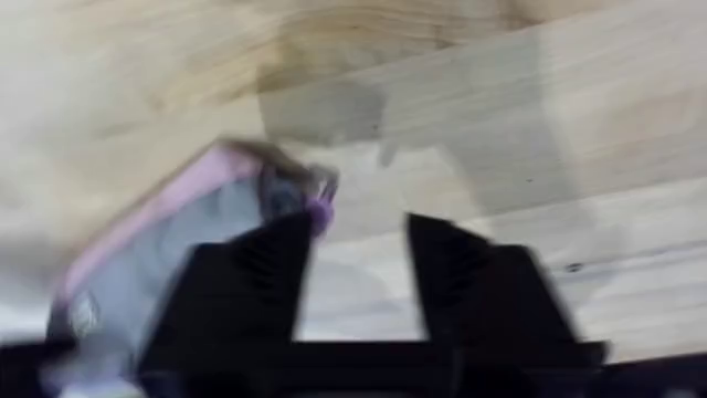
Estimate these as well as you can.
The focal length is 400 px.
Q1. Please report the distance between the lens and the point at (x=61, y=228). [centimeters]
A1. 28.0 cm.

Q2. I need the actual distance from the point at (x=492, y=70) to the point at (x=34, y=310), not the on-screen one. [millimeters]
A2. 411 mm.

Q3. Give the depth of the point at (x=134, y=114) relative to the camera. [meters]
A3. 0.219 m.

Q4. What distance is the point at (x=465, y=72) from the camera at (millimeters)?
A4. 211 mm.

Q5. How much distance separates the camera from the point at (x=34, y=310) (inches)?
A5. 13.8 in.

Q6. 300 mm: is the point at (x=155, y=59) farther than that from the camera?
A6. No.

